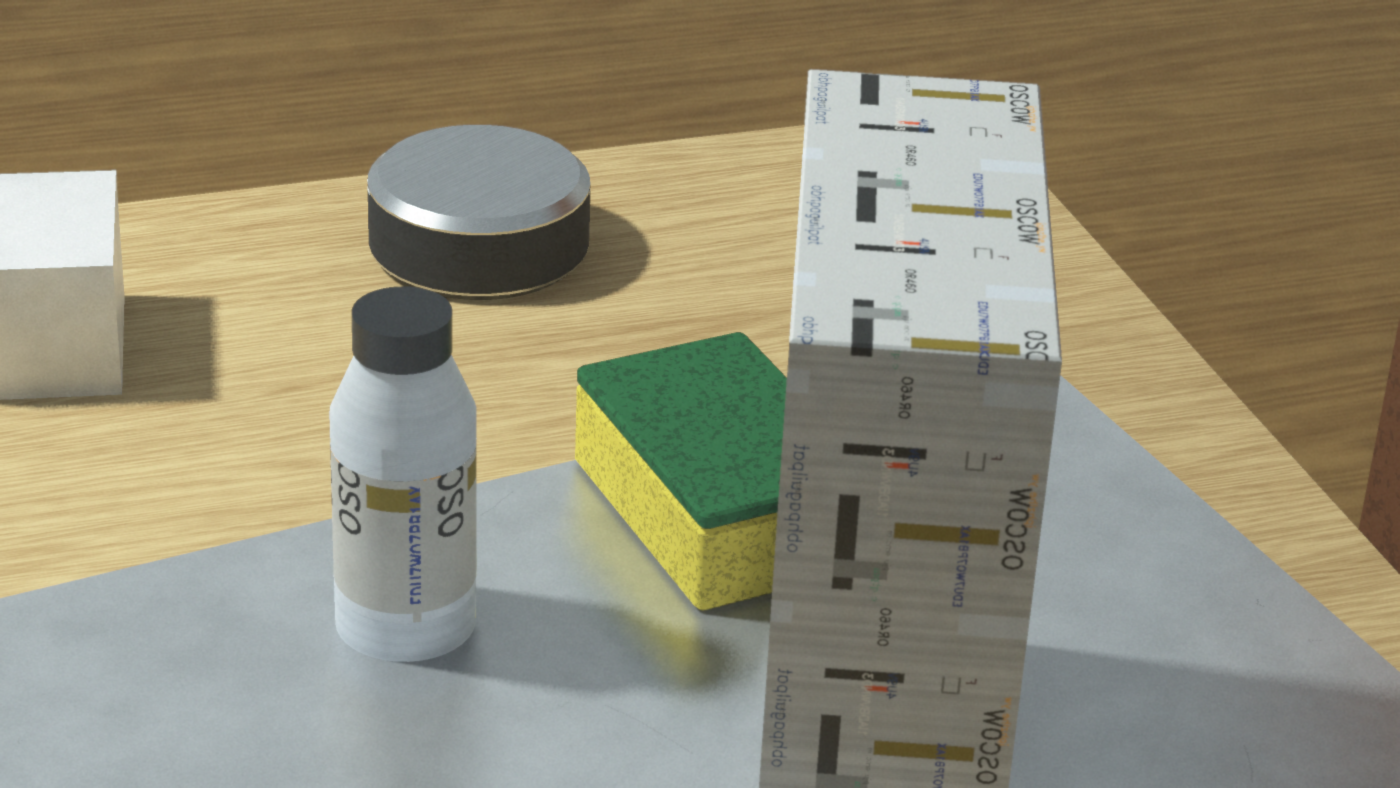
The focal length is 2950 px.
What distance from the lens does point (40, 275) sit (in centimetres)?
101.5

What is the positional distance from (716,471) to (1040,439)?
23.9 centimetres

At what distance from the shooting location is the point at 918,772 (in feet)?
2.553

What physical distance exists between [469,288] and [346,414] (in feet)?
0.748

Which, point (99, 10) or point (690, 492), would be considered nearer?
point (690, 492)

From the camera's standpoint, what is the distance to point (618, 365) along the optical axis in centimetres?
100.0

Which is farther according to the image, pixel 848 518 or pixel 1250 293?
pixel 1250 293

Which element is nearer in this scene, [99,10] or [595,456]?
[595,456]

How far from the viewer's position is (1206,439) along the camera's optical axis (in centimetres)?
105.0

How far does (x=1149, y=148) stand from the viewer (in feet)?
10.396

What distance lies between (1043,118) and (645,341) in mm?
2183

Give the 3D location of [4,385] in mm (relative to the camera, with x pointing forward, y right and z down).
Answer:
(1036, -244, -3)

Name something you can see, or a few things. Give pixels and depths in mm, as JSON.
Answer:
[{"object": "can", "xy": [478, 211], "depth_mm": 1098}, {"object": "box", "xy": [912, 435], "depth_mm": 723}]

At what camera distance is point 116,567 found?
0.956m

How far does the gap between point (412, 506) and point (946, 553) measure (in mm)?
209

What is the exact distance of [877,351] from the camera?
2.334ft

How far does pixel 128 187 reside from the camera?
2.995 metres

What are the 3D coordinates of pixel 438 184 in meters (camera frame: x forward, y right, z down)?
(1.115, -0.099, -0.079)
